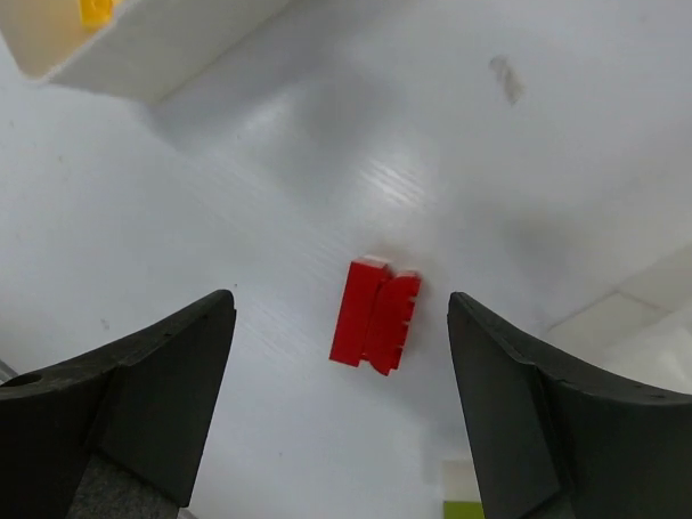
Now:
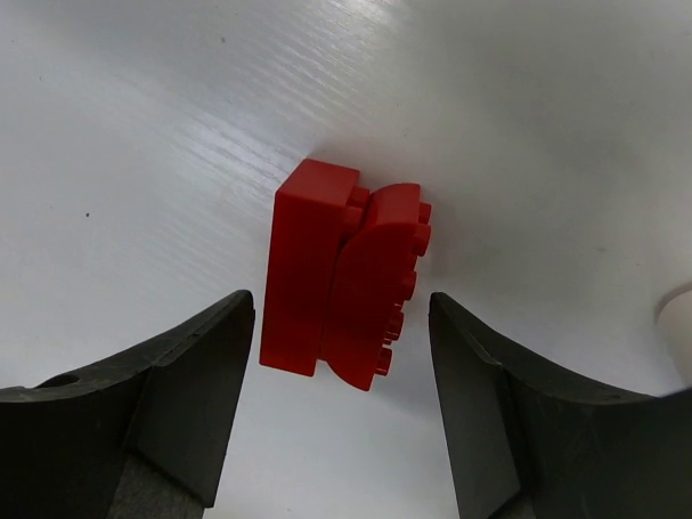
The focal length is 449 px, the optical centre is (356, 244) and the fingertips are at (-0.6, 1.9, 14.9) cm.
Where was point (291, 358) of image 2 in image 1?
[346, 356]
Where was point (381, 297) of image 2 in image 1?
[396, 318]
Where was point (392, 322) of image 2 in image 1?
[401, 334]
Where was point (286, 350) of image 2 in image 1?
[345, 351]
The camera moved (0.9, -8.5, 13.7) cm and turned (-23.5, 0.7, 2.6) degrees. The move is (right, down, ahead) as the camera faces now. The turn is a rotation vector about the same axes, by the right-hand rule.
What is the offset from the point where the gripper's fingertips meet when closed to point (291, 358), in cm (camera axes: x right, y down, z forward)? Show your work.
Same point in image 1: (346, 356)
Lens distortion: small
Corrected for the turn = (346, 356) rotated by (23.5, -0.7, -2.6) degrees = (341, 169)
Shift in y = 169 - 358 = -189 px
Pixels from centre = 169 - 244 = -75 px
Depth = (focal length * move down - pixels from centre * move ahead) / shift = (449 * (-8.5) - (-75) * 13.7) / (-189) = (-3816.5 - (-1027.5)) / (-189) = -2789 / (-189) = 14.8 cm
Right of the camera = (x - centre x) * depth / focal length = (291 - 356) * 14.8 / 449 = -2.1 cm
Down from the camera = (y - centre y) * depth / focal length = (358 - 244) * 14.8 / 449 = 3.8 cm
From the fingertips = (right, down, depth) - fingertips = (-2.1, 3.8, 14.8) - (-0.6, 1.9, 14.9) = (-1.5, 1.9, -0.1) cm
Would closing now pinch that exact spot? maybe
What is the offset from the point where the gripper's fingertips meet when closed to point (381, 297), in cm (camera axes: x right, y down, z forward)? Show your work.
Same point in image 1: (396, 318)
Lens distortion: small
Corrected for the turn = (396, 318) rotated by (23.5, -0.7, -2.6) degrees = (390, 129)
Shift in y = 129 - 297 = -168 px
Pixels from centre = 129 - 244 = -115 px
Depth = (focal length * move down - pixels from centre * move ahead) / shift = (449 * (-8.5) - (-115) * 13.7) / (-168) = (-3816.5 - (-1575.5)) / (-168) = -2241 / (-168) = 13.3 cm
Right of the camera = (x - centre x) * depth / focal length = (381 - 356) * 13.3 / 449 = 0.7 cm
Down from the camera = (y - centre y) * depth / focal length = (297 - 244) * 13.3 / 449 = 1.6 cm
From the fingertips = (right, down, depth) - fingertips = (0.7, 1.6, 13.3) - (-0.6, 1.9, 14.9) = (1.3, -0.3, -1.6) cm
Would closing now pinch that exact spot? maybe
